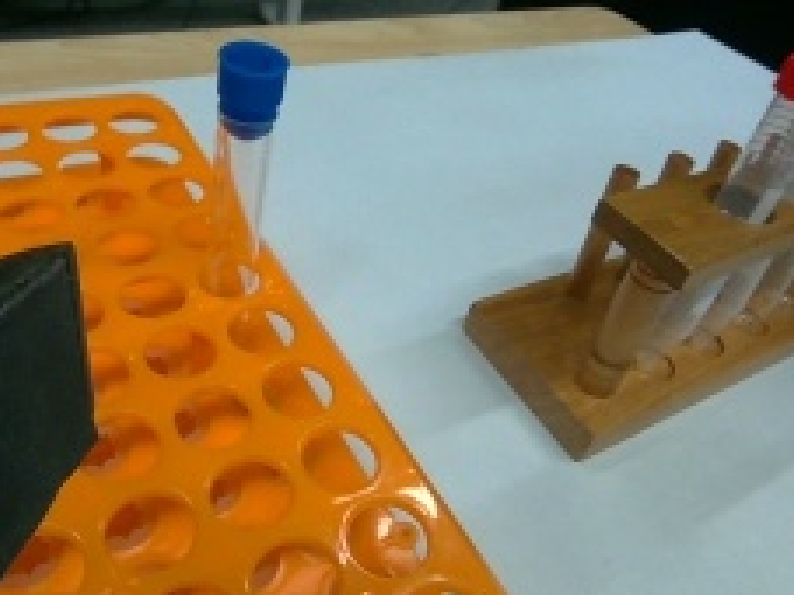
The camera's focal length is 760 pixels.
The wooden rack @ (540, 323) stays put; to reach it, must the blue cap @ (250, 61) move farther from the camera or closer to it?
Farther
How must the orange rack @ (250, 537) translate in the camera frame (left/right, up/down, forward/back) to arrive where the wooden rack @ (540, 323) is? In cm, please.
8.6 cm right, 3.2 cm up and 12.1 cm forward
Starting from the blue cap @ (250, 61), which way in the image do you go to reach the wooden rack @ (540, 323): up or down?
Down
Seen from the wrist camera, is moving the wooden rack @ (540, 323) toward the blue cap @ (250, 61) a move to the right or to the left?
Left
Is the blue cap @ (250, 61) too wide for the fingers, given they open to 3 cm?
No
